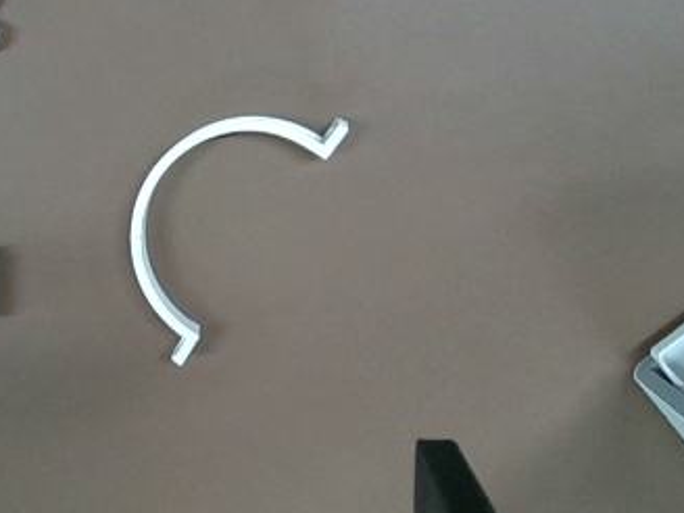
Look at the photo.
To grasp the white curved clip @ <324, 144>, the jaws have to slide right.
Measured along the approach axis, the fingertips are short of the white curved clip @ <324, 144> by 37.1 centimeters.
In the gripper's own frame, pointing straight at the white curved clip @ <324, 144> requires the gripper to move up.
